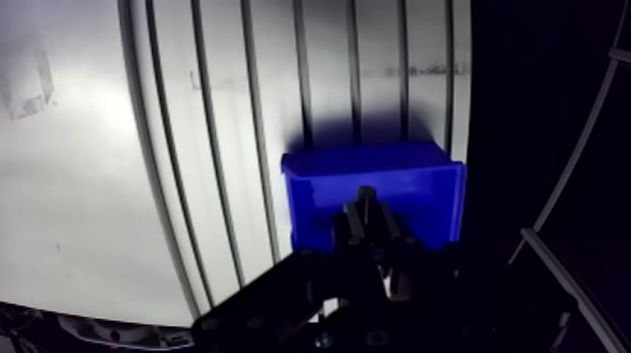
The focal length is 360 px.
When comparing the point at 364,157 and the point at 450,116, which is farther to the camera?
the point at 450,116

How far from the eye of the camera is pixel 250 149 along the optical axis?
371 mm

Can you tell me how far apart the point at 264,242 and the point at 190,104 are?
180 millimetres

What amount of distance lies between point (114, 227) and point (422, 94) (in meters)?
0.390

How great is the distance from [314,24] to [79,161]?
1.009 feet

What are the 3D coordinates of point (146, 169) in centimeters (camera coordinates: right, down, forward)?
(-17.2, -1.2, 37.3)

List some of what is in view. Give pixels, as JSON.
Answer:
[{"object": "blue bin", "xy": [376, 183]}]

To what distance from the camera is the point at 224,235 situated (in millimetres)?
417

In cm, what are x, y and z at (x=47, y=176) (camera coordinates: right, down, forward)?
(-32.6, -0.4, 37.8)

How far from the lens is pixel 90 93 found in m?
0.336

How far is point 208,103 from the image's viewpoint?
14.10 inches

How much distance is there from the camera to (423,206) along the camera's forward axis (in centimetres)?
39.0

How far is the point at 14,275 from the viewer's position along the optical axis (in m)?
0.456

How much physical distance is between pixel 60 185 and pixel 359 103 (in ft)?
1.225

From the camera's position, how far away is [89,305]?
466 mm

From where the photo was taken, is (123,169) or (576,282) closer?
(123,169)

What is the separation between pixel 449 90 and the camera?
34.6 cm
